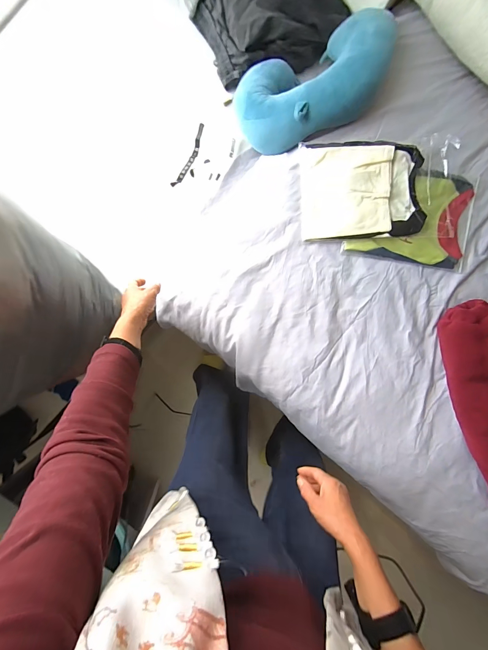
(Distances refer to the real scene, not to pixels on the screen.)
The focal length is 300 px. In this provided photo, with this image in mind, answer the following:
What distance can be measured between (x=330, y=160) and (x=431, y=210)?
26.1cm

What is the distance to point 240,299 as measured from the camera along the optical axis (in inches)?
26.27

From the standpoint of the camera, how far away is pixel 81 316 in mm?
629

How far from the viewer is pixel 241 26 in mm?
669

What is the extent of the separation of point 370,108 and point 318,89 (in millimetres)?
134

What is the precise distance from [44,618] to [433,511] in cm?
91.0

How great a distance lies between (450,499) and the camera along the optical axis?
0.750 meters

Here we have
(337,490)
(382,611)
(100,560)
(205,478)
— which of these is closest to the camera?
(100,560)

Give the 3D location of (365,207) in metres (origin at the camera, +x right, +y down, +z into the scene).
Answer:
(0.264, -0.256, 0.641)

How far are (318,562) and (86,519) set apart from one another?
1.637ft

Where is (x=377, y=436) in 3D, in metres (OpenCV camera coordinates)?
(0.326, 0.272, 0.722)

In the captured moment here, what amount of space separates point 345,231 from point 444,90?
392 mm

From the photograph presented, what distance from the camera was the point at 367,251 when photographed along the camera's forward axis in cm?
66.4

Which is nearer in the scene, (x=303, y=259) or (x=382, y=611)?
(x=382, y=611)

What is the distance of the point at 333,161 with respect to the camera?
2.072 feet

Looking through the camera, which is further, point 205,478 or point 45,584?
point 205,478

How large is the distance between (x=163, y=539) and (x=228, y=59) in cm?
96.0

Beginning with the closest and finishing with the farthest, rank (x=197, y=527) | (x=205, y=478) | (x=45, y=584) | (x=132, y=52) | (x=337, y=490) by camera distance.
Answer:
(x=45, y=584) → (x=197, y=527) → (x=337, y=490) → (x=205, y=478) → (x=132, y=52)

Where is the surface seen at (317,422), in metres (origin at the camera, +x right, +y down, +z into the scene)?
(0.178, 0.237, 0.716)

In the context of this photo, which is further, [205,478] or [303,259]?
[303,259]

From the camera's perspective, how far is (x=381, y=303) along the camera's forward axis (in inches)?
27.04

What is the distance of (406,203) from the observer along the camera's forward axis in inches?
25.56

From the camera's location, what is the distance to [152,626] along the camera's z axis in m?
0.185
